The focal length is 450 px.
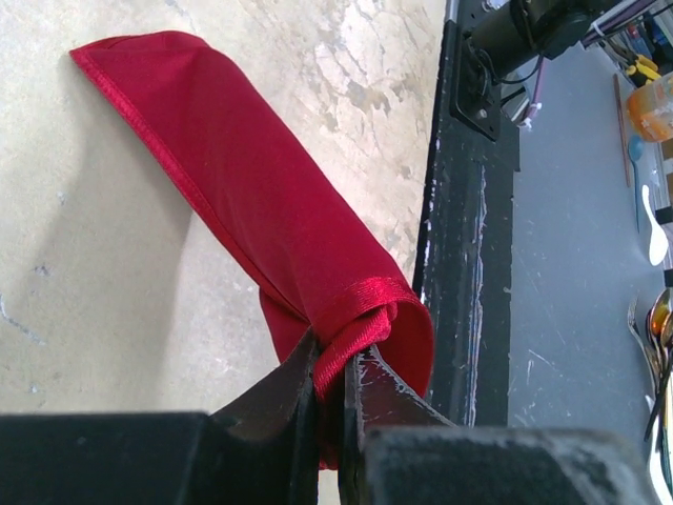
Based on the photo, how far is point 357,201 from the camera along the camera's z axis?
0.349 m

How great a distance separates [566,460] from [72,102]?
0.281 m

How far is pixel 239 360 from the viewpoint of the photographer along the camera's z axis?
0.862 ft

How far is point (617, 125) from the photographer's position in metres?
0.724

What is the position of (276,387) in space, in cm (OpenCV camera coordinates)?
(-1.2, 2.8, 9.5)

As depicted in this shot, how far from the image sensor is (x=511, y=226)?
45.5 centimetres

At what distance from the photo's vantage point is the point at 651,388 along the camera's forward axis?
54.9 centimetres

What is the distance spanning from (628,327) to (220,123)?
57.9 cm

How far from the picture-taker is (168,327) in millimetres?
245

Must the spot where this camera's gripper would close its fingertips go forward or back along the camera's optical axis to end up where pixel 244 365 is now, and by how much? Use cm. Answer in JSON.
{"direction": "forward", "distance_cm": 11.5}

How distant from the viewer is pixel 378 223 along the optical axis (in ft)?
1.169

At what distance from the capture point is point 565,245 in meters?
0.512

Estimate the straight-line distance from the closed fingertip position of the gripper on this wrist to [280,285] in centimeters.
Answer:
2.6

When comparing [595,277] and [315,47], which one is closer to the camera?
[315,47]

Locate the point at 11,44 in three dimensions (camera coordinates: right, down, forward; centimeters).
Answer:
(-16.3, -10.4, 23.6)

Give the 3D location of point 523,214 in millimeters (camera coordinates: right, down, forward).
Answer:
(201, -41, 475)

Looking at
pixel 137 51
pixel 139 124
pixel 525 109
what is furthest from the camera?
pixel 525 109

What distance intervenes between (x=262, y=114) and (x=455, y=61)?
353 mm

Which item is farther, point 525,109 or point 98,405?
point 525,109

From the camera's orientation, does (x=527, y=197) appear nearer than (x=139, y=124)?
No

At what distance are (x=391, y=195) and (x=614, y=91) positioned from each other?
630mm

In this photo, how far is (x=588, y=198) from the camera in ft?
1.920

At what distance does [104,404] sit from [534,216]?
1.441 ft

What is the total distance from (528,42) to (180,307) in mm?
405

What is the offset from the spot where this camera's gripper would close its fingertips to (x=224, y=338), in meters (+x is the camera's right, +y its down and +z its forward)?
(-0.065, 0.022, 0.113)

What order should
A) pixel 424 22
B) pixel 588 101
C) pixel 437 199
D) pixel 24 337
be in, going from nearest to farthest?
1. pixel 24 337
2. pixel 437 199
3. pixel 424 22
4. pixel 588 101

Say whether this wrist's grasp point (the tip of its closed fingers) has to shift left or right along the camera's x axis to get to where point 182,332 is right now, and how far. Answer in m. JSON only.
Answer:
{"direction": "left", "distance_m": 0.084}
